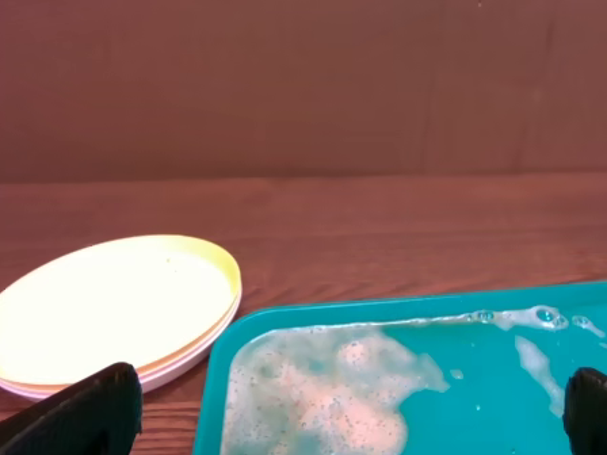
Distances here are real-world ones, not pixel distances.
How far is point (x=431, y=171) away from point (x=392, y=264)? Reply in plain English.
Close to 24.4 cm.
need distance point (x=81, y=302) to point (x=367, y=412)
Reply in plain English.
Around 25.6 cm, point to point.
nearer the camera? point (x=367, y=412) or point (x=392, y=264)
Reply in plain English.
Pretty sure it's point (x=367, y=412).
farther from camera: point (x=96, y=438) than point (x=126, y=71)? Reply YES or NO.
NO
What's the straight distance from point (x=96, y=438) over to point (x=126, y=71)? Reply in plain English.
Somewhere around 57.7 cm.
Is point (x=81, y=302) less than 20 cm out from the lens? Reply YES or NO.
NO
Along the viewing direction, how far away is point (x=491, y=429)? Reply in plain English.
The camera is 26.2 cm from point (x=491, y=429).
